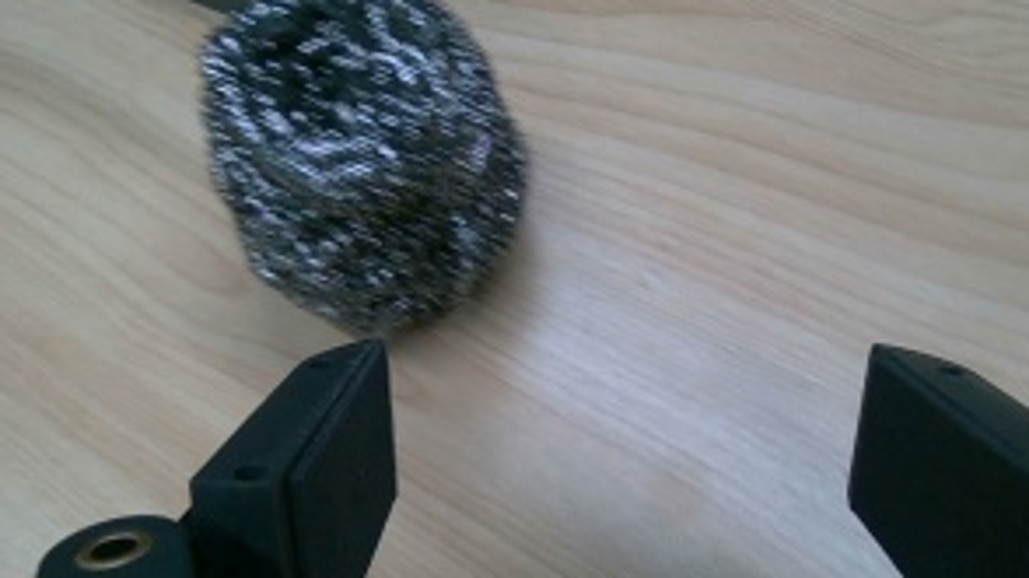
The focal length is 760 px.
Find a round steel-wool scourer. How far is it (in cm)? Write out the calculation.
Position in the image: (365, 141)
Edges: (232, 205), (491, 88)
Size in the image = √((491 - 232)² + (205 - 88)²) = 284 px
True size ≈ 4.7 cm
Distance from the camera = focal length × true size / size in the image = 760 × 4.7 / 284 = 12.6 cm
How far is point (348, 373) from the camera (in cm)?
8.4
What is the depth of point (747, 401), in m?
0.14
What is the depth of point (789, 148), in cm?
17.5
